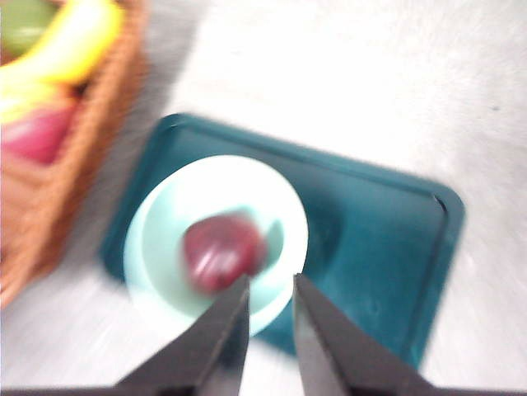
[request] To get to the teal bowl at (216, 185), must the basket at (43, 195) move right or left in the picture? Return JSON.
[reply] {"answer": "right"}
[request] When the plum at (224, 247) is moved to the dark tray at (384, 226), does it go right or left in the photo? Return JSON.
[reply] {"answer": "right"}
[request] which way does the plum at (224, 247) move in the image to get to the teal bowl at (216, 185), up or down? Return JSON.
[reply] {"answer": "up"}
